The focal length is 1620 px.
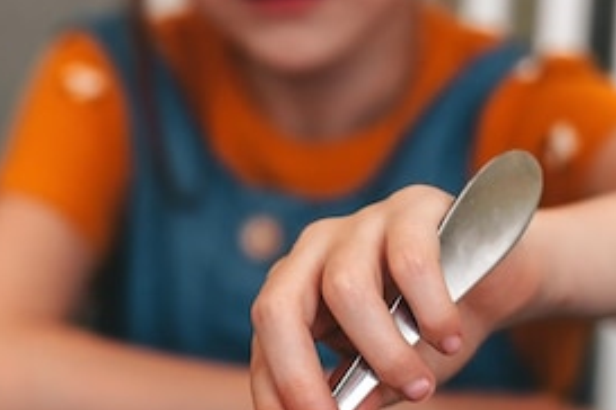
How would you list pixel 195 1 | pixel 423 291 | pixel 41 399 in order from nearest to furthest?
1. pixel 423 291
2. pixel 41 399
3. pixel 195 1

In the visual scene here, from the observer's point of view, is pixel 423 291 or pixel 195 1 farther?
pixel 195 1

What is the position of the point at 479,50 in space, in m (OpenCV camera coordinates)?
(0.13, -0.12, 1.25)

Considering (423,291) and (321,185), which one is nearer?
(423,291)

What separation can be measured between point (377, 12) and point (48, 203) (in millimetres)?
273

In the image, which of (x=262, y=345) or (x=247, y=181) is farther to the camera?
(x=247, y=181)

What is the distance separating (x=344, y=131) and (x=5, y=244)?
11.0 inches

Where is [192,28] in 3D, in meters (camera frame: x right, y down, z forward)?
(-0.09, -0.14, 1.31)

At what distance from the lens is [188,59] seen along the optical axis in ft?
4.21

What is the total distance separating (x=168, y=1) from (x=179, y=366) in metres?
0.57

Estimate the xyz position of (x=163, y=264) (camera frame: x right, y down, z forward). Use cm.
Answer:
(-11, 5, 123)

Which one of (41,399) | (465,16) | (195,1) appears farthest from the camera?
(465,16)

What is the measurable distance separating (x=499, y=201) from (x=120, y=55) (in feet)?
2.55

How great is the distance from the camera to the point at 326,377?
0.52m

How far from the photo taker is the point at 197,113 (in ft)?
4.11

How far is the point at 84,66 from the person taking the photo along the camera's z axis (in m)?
1.26

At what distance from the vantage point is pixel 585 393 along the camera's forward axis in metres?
1.29

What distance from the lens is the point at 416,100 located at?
4.05 feet

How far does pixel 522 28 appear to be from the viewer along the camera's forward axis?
1.46 m

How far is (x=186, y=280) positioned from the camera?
121cm

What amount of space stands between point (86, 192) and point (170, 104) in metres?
0.10

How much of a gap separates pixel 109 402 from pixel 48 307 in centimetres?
19

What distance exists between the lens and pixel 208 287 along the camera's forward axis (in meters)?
1.20
